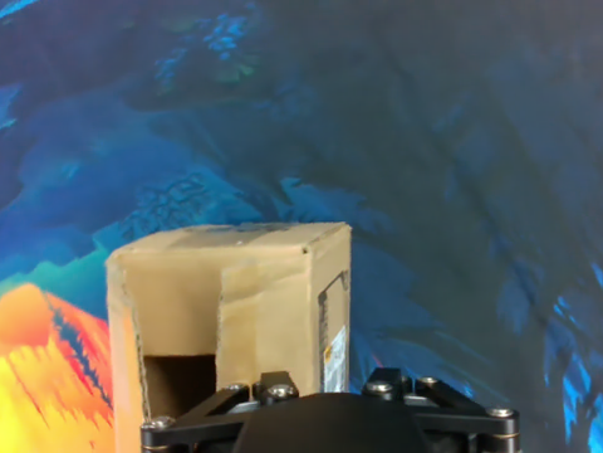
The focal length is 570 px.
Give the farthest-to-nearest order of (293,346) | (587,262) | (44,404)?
(44,404) > (587,262) > (293,346)

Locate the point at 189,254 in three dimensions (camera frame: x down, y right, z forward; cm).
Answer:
(1.4, -5.6, 28.8)

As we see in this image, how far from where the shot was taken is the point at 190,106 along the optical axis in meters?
0.434

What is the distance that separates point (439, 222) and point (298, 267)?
17.2 centimetres

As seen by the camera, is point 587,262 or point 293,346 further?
point 587,262

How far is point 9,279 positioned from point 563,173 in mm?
435

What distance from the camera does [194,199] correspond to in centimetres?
44.1

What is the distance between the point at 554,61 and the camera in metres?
0.389

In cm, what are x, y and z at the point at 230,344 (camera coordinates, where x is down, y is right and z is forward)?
(5.6, -3.4, 27.0)

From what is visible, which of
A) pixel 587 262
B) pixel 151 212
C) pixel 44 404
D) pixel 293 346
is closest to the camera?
pixel 293 346

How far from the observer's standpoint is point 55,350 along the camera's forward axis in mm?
472

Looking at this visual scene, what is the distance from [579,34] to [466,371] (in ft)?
0.831

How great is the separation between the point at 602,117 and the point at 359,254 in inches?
7.71

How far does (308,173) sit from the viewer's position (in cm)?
42.5

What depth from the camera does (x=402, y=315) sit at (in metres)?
0.424

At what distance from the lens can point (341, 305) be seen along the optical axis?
355 millimetres

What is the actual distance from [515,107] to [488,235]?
0.093m

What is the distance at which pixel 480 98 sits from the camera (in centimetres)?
40.0

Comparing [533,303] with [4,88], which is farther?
[4,88]

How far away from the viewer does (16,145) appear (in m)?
0.459

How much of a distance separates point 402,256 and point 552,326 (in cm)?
12.0

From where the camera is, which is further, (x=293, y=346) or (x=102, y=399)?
(x=102, y=399)

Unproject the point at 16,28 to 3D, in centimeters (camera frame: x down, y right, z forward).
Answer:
(-15.1, -21.7, 45.0)
